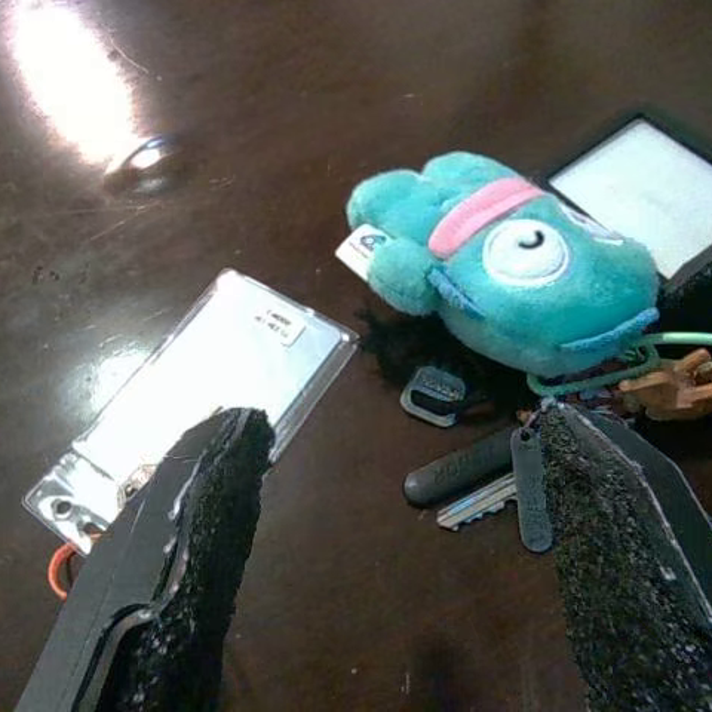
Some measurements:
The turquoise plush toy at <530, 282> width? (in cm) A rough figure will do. about 5 cm
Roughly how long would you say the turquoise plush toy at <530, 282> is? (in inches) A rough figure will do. about 4 in
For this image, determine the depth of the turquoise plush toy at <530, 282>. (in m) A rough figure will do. about 0.17 m
